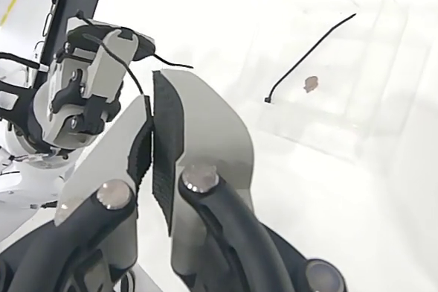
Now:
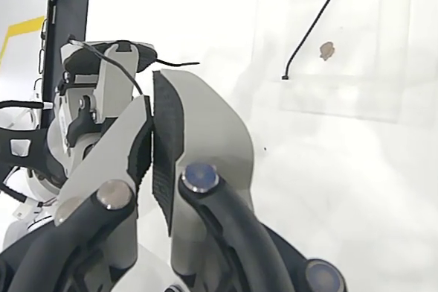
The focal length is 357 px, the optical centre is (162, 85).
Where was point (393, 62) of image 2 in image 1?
[367, 110]
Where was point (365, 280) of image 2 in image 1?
out of view
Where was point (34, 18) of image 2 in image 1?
out of view
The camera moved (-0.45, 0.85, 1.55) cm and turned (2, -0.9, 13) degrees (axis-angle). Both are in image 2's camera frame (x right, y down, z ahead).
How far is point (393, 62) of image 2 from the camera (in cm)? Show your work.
Same point in image 1: (367, 110)
Lens distortion: too large to triangulate
Estimated depth ≈ 23.7 cm
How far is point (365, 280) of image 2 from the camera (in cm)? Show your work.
Same point in image 1: out of view, so can't triangulate
Estimated depth ≈ 24.2 cm
